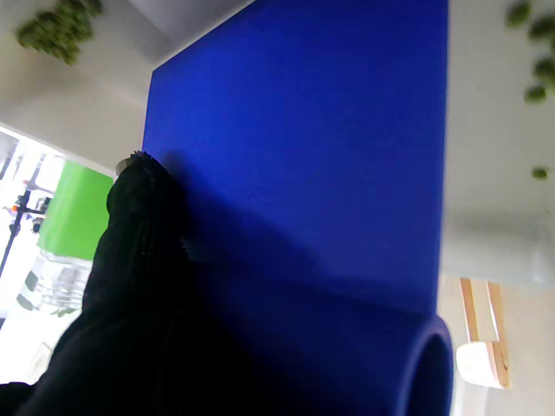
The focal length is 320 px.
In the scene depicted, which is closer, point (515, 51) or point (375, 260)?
point (375, 260)

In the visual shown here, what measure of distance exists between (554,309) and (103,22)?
516 millimetres

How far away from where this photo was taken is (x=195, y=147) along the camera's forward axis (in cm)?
9.9

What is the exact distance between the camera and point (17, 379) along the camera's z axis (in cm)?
86.9

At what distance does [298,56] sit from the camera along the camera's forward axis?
7.8cm

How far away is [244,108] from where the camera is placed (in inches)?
3.48

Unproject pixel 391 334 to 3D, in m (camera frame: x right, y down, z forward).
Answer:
(0.017, 0.019, 0.051)

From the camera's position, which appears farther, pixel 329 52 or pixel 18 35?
pixel 18 35

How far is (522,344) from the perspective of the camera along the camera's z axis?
1.300 ft

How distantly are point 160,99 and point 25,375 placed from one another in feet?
3.887

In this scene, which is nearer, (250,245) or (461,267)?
(250,245)

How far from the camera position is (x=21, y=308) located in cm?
95.2

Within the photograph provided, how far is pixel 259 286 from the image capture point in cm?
6.9

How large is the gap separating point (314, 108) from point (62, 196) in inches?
7.86

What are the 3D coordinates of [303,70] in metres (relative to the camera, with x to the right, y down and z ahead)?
(0.006, -0.033, 0.077)

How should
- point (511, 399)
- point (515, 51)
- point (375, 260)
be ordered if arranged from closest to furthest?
point (375, 260), point (515, 51), point (511, 399)

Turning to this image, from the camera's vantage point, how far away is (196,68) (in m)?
0.109

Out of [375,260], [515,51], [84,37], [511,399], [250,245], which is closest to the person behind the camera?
[375,260]

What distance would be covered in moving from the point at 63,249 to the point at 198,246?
16.0 centimetres

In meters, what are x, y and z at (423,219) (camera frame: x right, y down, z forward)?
(0.023, 0.002, 0.054)

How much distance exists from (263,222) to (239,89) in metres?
0.041

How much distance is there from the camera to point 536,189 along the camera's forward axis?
0.181m

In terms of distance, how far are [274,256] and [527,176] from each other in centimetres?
15.7
